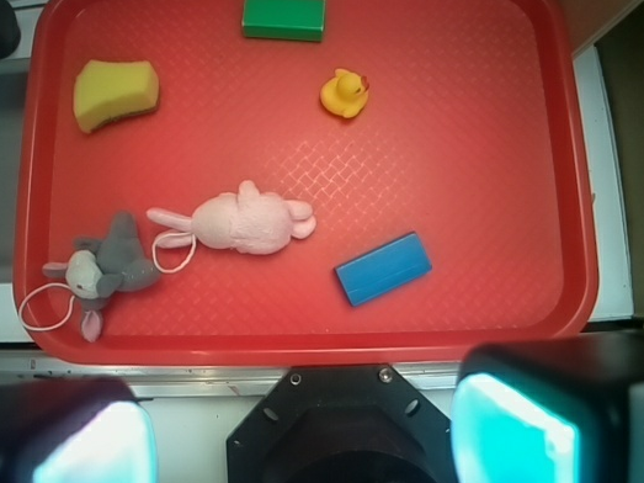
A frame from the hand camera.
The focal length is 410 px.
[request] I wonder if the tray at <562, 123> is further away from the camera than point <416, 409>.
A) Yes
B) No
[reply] A
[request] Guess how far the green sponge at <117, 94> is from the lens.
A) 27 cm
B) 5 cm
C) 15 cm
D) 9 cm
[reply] A
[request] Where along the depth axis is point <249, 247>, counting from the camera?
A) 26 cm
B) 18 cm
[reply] A
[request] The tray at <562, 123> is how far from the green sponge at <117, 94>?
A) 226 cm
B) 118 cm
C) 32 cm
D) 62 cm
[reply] C
